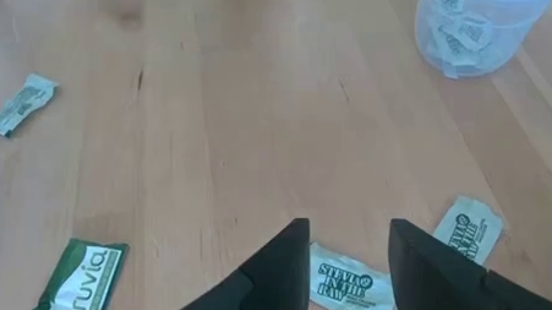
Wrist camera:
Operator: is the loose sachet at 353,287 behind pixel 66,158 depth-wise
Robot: No
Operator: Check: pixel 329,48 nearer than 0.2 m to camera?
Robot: No
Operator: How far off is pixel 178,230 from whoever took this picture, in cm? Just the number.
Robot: 27
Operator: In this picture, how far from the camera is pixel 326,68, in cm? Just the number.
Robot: 34
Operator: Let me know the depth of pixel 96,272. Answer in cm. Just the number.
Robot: 25
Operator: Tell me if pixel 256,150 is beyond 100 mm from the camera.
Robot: Yes
